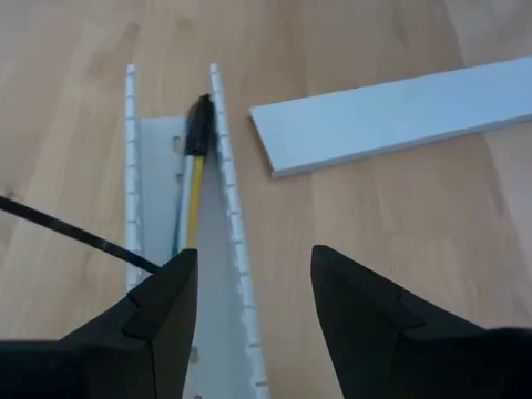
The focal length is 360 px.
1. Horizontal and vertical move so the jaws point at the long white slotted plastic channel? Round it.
Relative to where the gripper currently aims, the long white slotted plastic channel lies 0.01 m left and 0.08 m down.
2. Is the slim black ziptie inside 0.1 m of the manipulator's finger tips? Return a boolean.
true
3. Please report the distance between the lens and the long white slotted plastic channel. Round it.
The distance between the camera and the long white slotted plastic channel comes out to 0.17 m.
